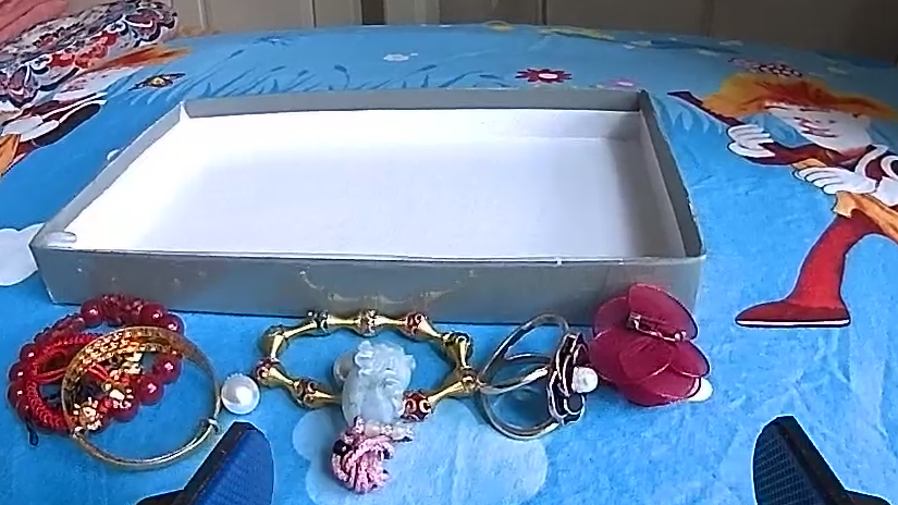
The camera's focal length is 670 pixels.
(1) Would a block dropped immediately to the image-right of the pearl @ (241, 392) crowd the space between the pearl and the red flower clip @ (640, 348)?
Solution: Yes
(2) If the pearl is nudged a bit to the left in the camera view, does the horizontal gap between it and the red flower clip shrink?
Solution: No
